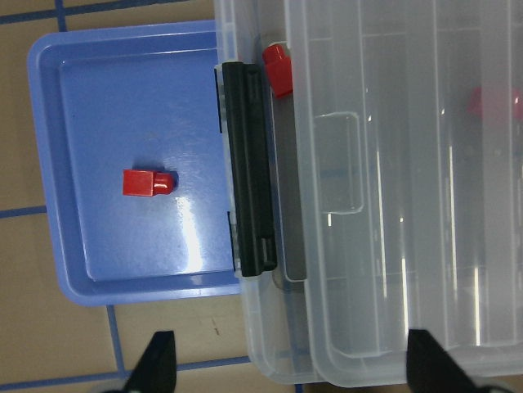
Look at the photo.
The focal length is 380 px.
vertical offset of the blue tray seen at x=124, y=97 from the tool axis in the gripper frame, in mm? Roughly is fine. up by 149 mm
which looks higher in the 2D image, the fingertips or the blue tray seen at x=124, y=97 the blue tray seen at x=124, y=97
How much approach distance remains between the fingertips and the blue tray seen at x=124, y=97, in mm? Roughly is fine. ~333 mm
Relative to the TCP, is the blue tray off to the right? nope
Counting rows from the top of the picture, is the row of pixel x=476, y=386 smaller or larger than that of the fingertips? larger
